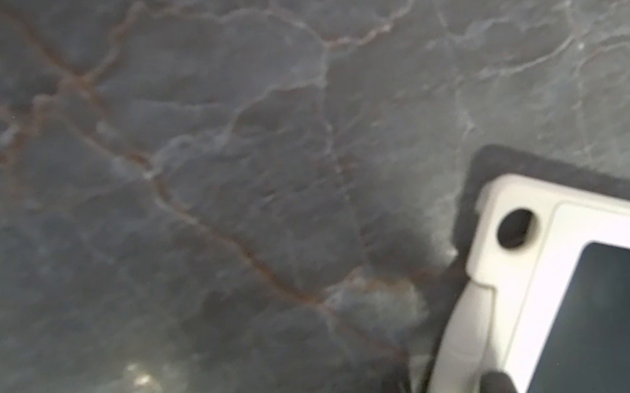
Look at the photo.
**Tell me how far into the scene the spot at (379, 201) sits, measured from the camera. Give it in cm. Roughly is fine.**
8 centimeters

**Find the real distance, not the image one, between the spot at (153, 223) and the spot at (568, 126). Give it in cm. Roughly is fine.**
7 centimeters

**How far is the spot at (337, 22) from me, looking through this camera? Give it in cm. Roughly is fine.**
7 centimeters

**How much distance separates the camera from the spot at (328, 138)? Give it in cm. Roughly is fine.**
8 centimeters

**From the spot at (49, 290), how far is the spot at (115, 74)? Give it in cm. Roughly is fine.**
3 centimeters

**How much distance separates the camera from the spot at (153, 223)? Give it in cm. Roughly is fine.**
8 centimeters

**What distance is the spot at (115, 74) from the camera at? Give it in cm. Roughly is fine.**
7 centimeters

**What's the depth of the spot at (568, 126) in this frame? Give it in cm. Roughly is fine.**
8 centimeters

